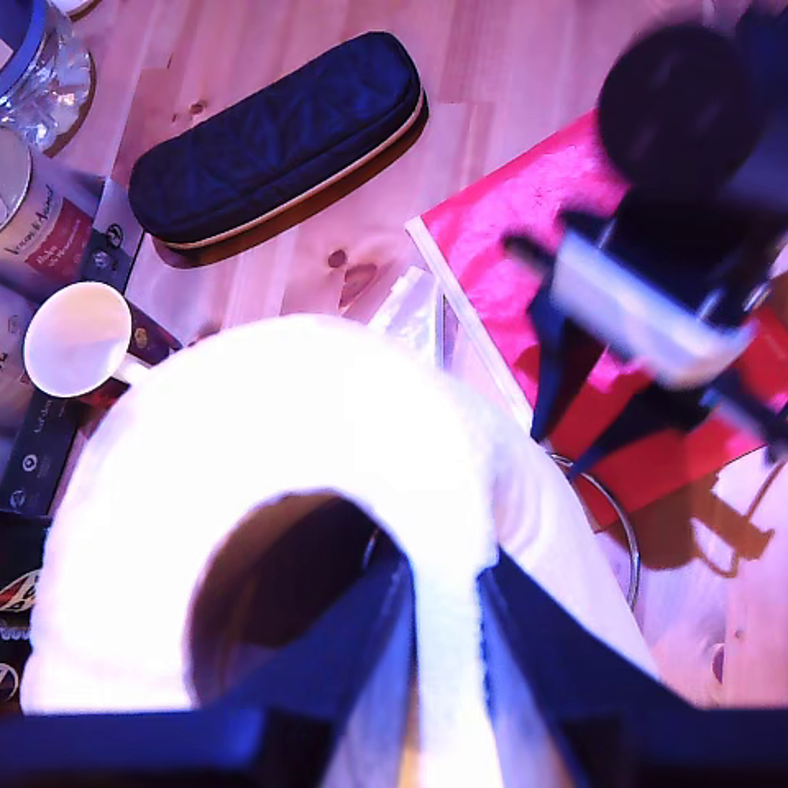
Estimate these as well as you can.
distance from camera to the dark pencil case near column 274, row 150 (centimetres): 54
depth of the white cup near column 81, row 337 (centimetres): 51
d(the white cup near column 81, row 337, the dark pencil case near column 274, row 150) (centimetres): 19
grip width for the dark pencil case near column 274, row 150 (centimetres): 9
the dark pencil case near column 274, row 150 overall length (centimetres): 23
